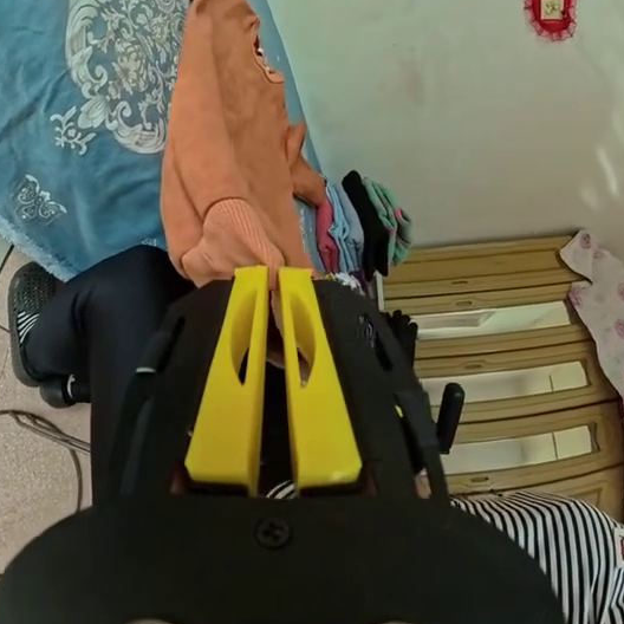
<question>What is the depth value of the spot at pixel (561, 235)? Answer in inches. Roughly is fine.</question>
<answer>The spot at pixel (561, 235) sits about 103 in away.</answer>
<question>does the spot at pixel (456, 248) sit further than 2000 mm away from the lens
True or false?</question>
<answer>true</answer>
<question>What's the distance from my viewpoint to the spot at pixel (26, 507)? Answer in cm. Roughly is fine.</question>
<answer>Depth: 76 cm.</answer>
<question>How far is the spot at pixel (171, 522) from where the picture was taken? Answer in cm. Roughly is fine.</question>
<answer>5 cm, roughly.</answer>
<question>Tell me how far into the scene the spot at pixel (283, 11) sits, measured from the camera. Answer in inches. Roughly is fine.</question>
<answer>The spot at pixel (283, 11) sits about 46 in away.</answer>
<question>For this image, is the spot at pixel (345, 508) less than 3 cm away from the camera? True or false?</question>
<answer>false</answer>
